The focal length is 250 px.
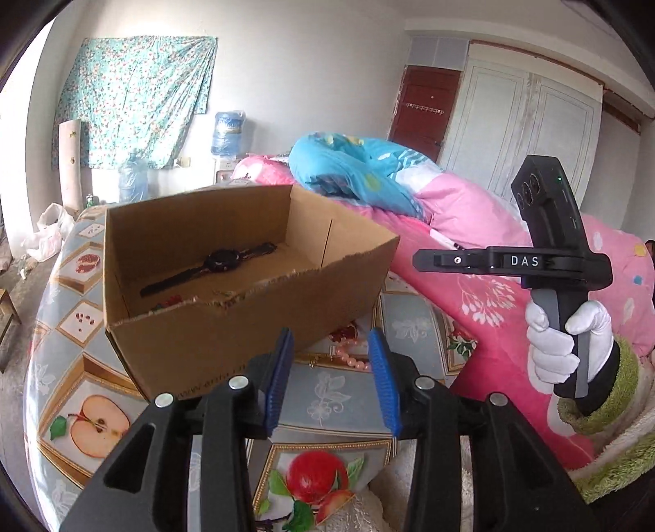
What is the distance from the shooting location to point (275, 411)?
7.5cm

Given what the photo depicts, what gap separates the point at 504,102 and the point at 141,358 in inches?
121.01

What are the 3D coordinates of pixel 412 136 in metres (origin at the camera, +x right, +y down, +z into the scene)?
(1.028, -1.695, 2.599)

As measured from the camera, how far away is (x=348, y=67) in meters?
1.970

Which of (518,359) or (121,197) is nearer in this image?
(518,359)

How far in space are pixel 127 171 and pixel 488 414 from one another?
2.073 meters

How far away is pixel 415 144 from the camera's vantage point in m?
2.598

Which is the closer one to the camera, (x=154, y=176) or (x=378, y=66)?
(x=154, y=176)

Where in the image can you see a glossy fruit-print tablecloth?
(102,368)

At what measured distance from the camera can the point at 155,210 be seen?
0.847 feet

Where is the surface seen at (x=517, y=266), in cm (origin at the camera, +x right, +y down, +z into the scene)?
(13.8, -0.7, 14.5)

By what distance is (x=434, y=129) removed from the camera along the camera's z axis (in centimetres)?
236.0

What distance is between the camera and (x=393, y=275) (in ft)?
1.331

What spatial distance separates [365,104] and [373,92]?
20.9cm

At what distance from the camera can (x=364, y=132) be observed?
261.3 cm

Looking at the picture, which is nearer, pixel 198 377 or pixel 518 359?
pixel 198 377

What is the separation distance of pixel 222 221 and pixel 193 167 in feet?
6.217

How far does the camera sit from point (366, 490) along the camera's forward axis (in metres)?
0.148
